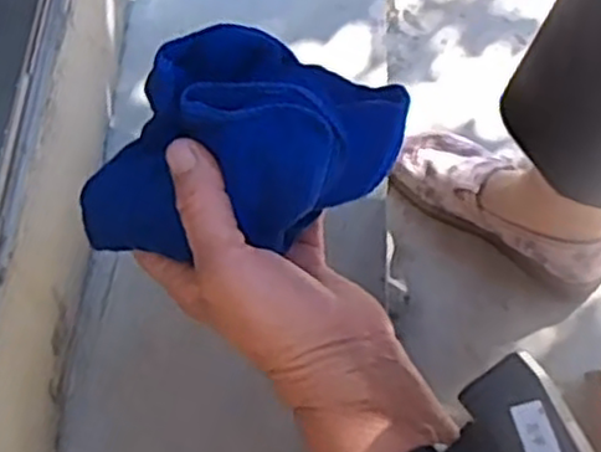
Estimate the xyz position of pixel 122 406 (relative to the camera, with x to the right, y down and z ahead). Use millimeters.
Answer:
(-143, 144, 662)

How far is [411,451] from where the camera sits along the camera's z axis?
32.6cm

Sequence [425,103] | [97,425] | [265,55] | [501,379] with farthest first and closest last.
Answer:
[425,103] > [97,425] > [265,55] > [501,379]

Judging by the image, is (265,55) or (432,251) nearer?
(265,55)

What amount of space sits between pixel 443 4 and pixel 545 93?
1.299 ft

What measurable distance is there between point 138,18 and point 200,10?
6.3cm

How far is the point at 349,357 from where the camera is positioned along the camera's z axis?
1.120 ft

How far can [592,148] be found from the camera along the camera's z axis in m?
0.684

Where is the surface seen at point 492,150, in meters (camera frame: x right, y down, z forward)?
(0.210, -0.083, 0.916)

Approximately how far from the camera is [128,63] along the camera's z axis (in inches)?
31.17

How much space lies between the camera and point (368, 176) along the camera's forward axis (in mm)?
382

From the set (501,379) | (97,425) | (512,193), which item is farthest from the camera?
(512,193)

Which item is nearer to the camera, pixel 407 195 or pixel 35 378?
pixel 35 378

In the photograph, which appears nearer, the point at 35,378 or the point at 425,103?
the point at 35,378

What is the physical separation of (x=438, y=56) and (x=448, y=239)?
228mm

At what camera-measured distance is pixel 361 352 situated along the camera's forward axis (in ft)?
1.135

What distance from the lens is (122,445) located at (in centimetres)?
65.0

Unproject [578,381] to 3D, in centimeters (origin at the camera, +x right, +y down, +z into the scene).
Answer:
(25.5, 14.3, 78.1)

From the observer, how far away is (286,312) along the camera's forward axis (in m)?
0.342

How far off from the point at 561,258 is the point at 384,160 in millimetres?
477

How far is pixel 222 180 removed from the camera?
358 mm

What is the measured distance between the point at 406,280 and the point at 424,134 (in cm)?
15.9

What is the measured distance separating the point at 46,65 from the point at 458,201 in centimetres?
42.9
